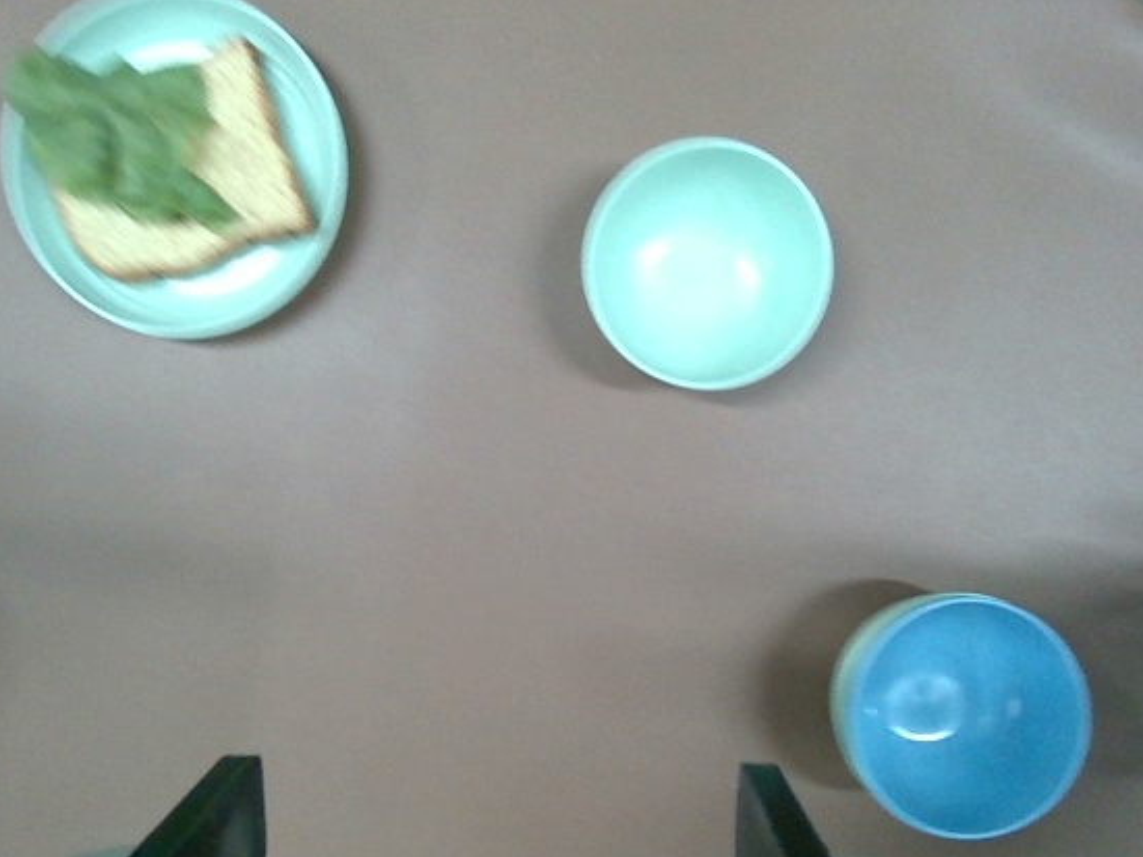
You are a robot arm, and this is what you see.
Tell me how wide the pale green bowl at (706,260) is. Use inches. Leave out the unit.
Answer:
6
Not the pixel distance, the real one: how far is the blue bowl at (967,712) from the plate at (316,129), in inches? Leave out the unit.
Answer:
21
